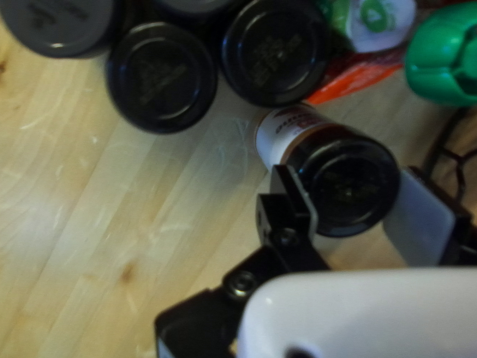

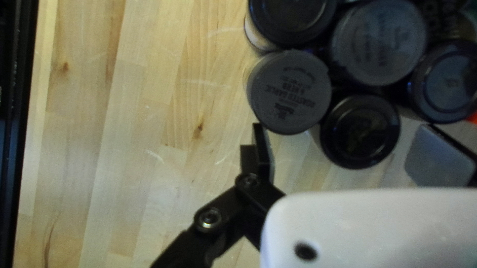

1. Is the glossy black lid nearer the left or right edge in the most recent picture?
right
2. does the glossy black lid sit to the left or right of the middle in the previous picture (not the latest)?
left
